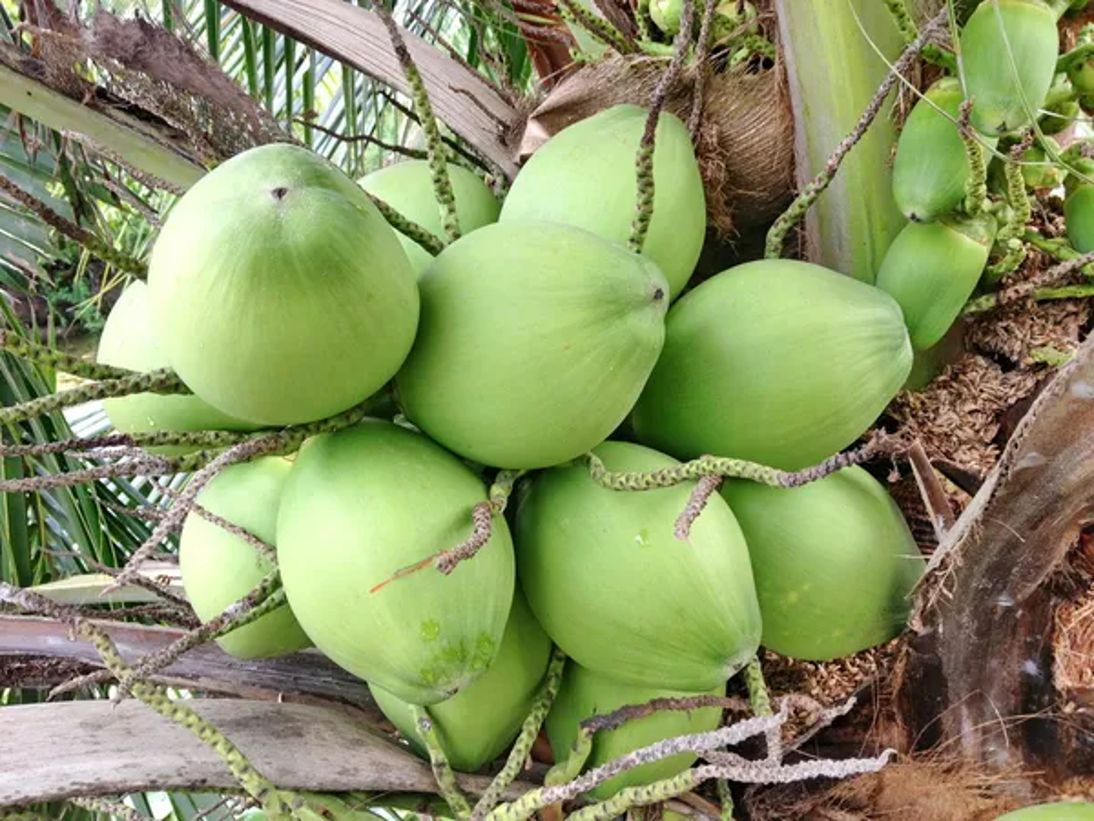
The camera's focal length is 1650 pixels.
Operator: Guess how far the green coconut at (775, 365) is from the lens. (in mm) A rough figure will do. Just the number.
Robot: 1287
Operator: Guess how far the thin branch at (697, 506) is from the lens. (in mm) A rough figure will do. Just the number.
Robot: 1145
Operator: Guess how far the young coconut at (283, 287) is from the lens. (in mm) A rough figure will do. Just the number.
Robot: 1106
